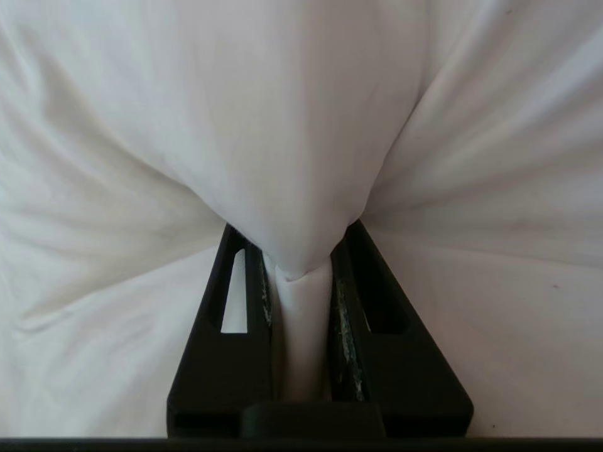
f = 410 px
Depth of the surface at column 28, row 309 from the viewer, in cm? 22.0cm
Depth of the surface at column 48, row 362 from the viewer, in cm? 22.1cm
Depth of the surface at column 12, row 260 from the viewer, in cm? 21.8cm
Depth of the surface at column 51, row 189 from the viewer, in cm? 19.1cm
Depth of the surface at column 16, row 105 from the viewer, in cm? 19.8cm
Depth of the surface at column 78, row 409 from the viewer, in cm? 21.9cm
